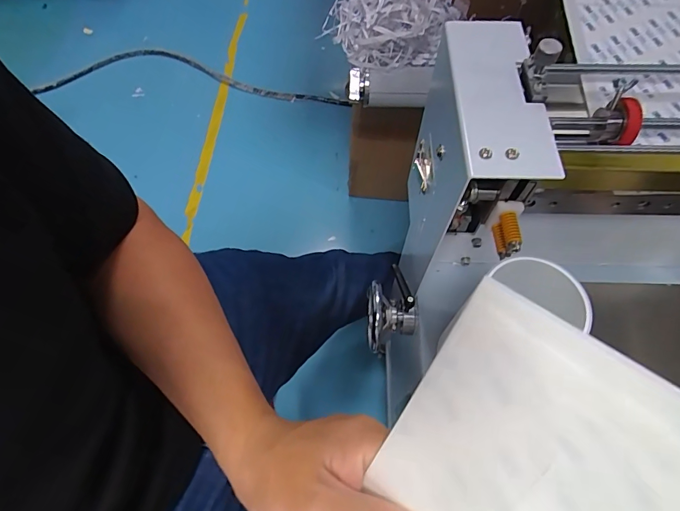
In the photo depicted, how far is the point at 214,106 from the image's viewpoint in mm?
1466

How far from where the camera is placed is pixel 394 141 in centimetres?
102.3

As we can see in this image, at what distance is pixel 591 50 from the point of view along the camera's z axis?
1.505 ft

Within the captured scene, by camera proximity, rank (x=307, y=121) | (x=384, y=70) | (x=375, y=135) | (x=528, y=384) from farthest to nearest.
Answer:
(x=307, y=121), (x=375, y=135), (x=384, y=70), (x=528, y=384)

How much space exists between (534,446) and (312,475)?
10.6 centimetres

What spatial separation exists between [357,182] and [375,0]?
1.755 ft

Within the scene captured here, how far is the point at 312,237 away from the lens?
4.606 feet

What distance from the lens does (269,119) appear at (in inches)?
59.24

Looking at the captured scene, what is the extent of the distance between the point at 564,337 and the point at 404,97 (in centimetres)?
70.0

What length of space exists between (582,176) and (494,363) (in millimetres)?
234

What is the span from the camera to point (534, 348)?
0.17 meters

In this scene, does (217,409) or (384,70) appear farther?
(384,70)

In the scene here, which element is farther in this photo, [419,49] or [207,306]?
[419,49]

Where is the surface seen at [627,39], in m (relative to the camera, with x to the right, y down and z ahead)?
(0.318, -0.239, 0.461)

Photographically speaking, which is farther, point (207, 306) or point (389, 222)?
point (389, 222)

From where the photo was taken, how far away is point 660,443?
0.496ft

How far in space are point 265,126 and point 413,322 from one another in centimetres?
116.6

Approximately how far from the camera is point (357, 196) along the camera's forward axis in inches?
51.49

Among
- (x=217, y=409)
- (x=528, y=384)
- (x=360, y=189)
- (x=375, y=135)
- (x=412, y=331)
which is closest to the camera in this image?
(x=528, y=384)

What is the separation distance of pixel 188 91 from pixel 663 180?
1.52 m

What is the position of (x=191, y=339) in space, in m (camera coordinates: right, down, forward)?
(-0.104, 0.058, 0.291)

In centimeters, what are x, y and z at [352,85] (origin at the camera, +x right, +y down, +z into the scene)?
(2.2, -31.8, 77.3)

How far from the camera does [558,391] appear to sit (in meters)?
0.17
